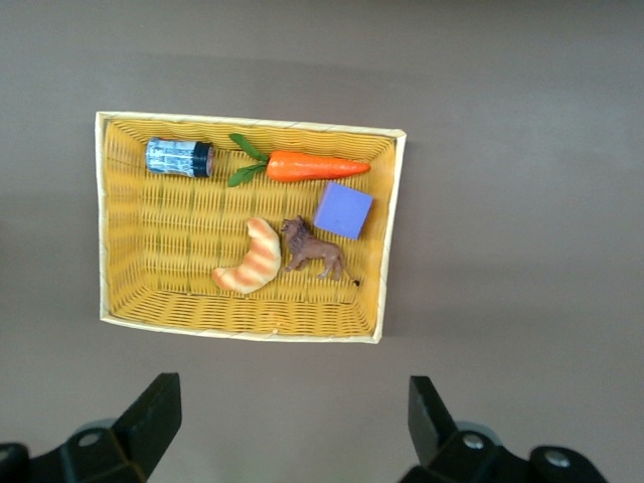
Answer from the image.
1. Which sits in front relative to the camera, the spot at [331, 137] or the spot at [390, 343]?
the spot at [331, 137]
2. What depth does the camera see the spot at [336, 272] at in metres?
around 0.570 m
3. Find the depth of the spot at [509, 215]. (in metres)
around 0.583 m
4. How far is the spot at [336, 272] from the spot at [229, 378] in metres?
around 0.244 m
5. From the spot at [600, 144], how far is the spot at [390, 343] in metres?
around 0.431 m
6. Can you estimate how far the spot at [111, 178] is from the spot at [509, 215] in metres?
around 0.566 m
